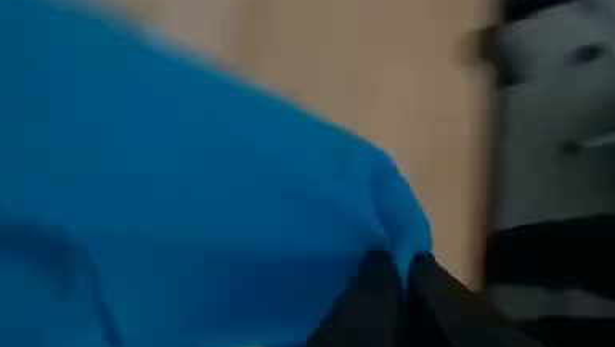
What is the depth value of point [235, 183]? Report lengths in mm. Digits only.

182

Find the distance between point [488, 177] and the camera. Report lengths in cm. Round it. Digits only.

39

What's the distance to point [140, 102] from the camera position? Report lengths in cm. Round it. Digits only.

19

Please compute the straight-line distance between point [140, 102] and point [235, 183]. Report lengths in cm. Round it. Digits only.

5

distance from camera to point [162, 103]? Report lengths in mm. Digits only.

192

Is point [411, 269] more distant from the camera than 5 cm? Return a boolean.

True

